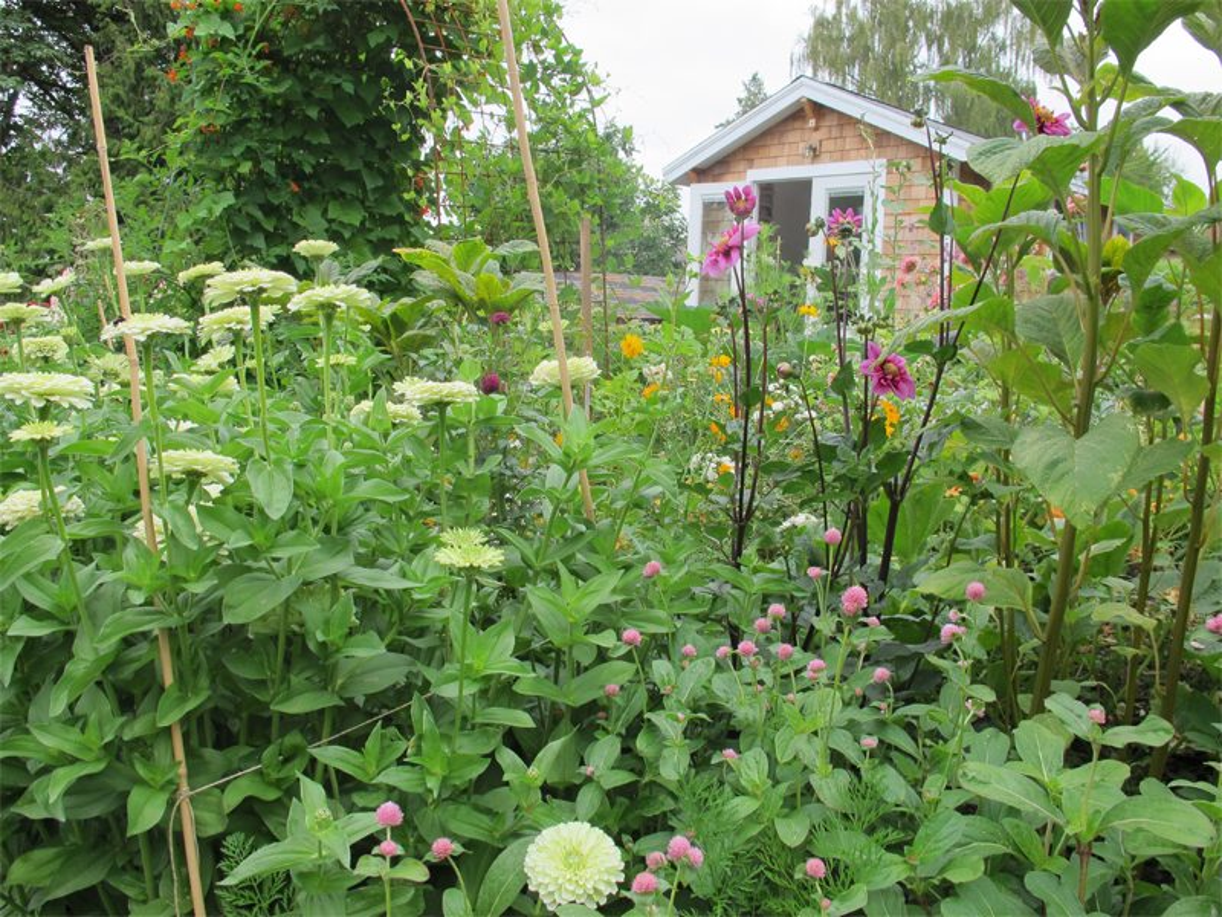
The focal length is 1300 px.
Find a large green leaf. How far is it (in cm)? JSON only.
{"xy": [1079, 463], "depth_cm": 195.8}
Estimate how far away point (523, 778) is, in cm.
198.8
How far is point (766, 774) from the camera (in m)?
2.008
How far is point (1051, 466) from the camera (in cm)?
197.2
